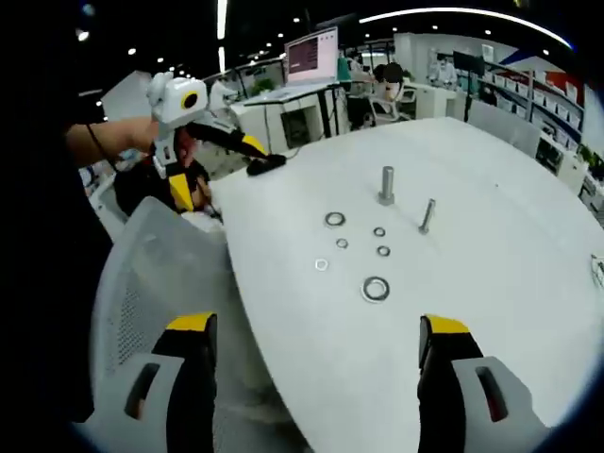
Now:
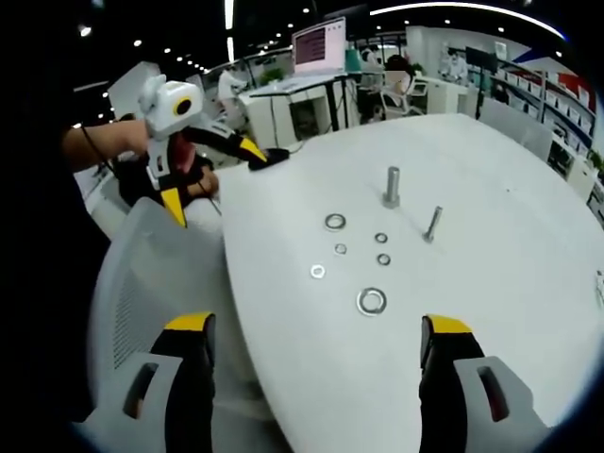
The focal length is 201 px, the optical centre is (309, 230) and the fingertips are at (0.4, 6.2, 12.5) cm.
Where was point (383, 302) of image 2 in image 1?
[386, 289]
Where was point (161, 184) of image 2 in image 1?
[168, 172]
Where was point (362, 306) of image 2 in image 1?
[366, 294]
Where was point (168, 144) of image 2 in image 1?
[174, 137]
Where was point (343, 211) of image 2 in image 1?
[342, 210]
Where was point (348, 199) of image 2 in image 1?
[346, 199]
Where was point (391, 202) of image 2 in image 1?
[386, 199]
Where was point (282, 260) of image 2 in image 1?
[286, 255]
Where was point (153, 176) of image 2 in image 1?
[160, 164]
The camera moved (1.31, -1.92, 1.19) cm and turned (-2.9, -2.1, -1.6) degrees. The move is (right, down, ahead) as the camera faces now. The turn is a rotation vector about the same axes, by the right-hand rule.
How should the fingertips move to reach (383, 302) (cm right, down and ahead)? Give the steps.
In image 1: (386, 289)
Lens distortion: small
Without the rotation = (386, 289) rotated by (2.9, 2.1, 1.6) degrees = (392, 281)
Parallax in y = 281 - 302 = -21 px
Pixels from centre = 281 - 230 = 51 px
Depth = (focal length × move down - pixels from centre × move ahead) / parallax = (201 × (-1.92) - 51 × 1.19) / (-21) = (-385.92 - 60.69) / (-21) = -446.61 / (-21) = 21.3 cm
Right of the camera ≈ 8.7 cm
Down from the camera ≈ 8.4 cm
Offset = (right, down, depth) - fingertips = (8.7, 8.4, 21.3) - (0.4, 6.2, 12.5) = (8.3, 2.2, 8.8) cm
If I closed now, would that point be between the fingertips? no
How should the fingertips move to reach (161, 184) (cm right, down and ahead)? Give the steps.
In image 1: (168, 172)
Lens distortion: too large to triangulate
Estimated depth ≈ 18.5 cm
Right of the camera ≈ -17.4 cm
Down from the camera ≈ -5.5 cm
Offset = (right, down, depth) - fingertips = (-17.4, -5.5, 18.5) - (0.4, 6.2, 12.5) = (-17.8, -11.7, 6.0) cm
If I closed now, would that point be between the fingertips? no
